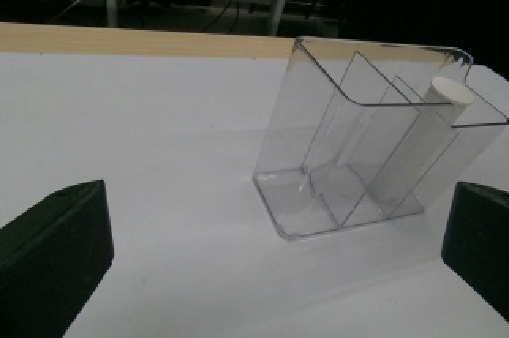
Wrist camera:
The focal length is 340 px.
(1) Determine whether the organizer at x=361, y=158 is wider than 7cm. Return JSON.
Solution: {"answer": true}
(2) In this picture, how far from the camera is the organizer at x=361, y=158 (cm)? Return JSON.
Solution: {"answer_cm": 17.3}
